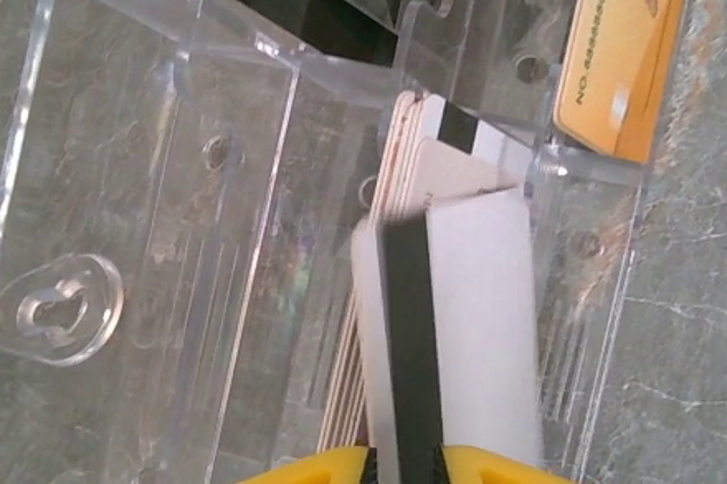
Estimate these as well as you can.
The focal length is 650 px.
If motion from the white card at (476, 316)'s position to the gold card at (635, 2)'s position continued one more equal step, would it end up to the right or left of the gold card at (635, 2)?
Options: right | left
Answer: right
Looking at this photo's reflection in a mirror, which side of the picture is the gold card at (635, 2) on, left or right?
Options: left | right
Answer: left
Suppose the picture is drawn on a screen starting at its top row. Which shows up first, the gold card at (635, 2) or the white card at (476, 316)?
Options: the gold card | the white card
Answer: the gold card
